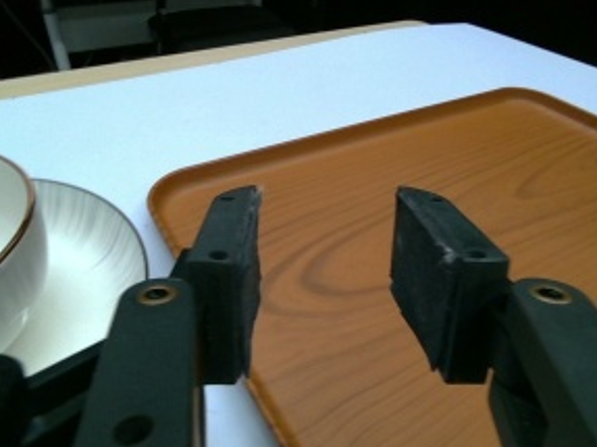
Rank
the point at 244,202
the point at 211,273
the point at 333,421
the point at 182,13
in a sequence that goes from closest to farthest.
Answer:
the point at 211,273 → the point at 244,202 → the point at 333,421 → the point at 182,13

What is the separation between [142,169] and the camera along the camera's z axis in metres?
0.317

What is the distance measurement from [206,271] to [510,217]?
0.265 metres

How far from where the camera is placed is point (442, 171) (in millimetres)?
332

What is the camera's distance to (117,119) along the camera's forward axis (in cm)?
37.1

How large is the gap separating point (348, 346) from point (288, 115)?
0.796 ft

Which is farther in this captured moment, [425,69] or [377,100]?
[425,69]

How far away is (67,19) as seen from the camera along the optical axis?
1.529 m

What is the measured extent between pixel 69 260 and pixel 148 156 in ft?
0.387

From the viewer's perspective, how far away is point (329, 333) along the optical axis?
0.703 ft

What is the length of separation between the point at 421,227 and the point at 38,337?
0.614 ft

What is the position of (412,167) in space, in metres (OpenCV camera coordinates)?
(0.085, -0.042, 0.335)

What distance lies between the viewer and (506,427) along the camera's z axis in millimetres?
73

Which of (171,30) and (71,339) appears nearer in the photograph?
(71,339)

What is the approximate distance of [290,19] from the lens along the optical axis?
1.405 meters

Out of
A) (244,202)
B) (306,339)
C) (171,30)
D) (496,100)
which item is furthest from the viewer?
(171,30)

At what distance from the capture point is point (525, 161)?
0.351 m

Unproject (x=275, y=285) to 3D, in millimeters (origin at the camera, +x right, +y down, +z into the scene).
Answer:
(-12, 32, 235)

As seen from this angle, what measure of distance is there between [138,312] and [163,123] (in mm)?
330

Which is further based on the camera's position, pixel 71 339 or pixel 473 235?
pixel 71 339

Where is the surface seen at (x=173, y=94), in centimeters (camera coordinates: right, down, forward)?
(-11.5, -11.9, 41.5)

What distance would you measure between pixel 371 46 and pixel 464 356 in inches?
20.96

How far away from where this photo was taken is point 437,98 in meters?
0.443
